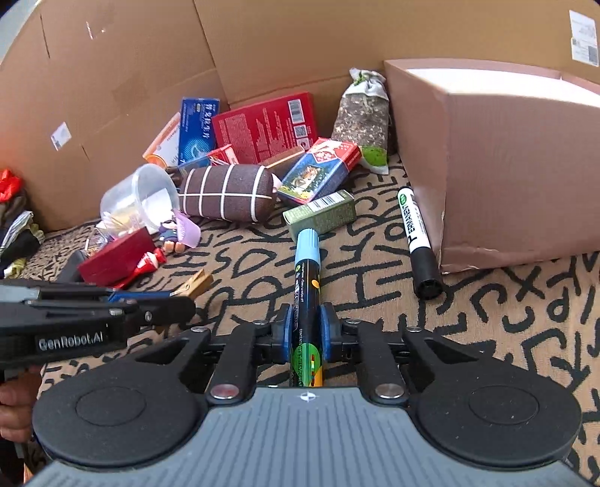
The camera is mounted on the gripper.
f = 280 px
Okay, how far behind point <519, 238> does point <337, 258> sit? Reply in plain English. -> Looks like 7.5 cm.
Along the viewing direction, how far away is point <506, 73>? Reply in plain English. -> I'd estimate 26.8 cm.
Does point <330, 62> lie beyond 40 cm of the camera? Yes or no? -> no
What depth would a depth sensor at the camera report for point <411, 126>? Reply in plain English. -> 21.3 cm or so.
Between point <337, 258> and point <519, 238>, what's the distance? Reply in plain English. -> I'd say 13.8 cm.
between point <418, 179> and point <434, 54> which is further from camera
Reply in plain English. -> Point <434, 54> is farther.
How far is point <411, 126> away from point <434, 54>? Reply in plain English. -> The distance is about 18.6 cm.
